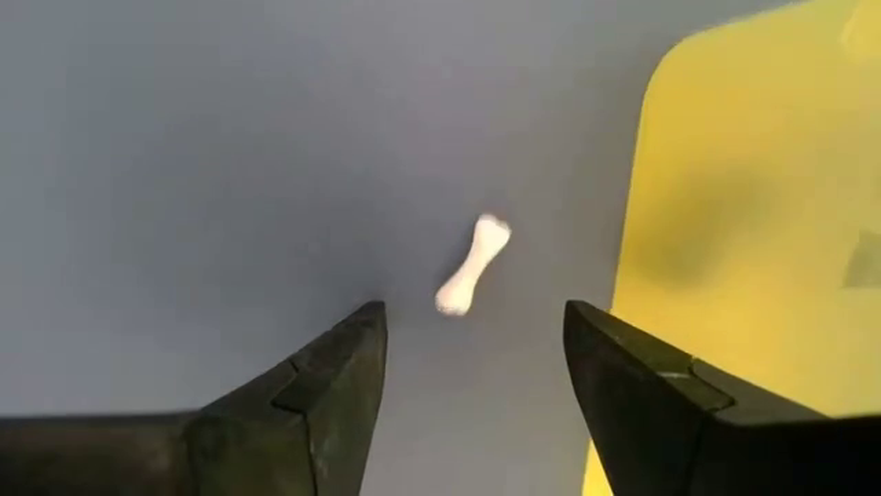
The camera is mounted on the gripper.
the pale yellow bin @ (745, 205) sideways distance from gripper (centimetres; positive means left): -5.1
TCP delta to the little white bone (centimetres; positive means left and down and forward): [0.3, -1.3, 0.6]
the pale yellow bin up/down from approach axis (gripper frame) (centimetres; use signs: + is down): -3.2
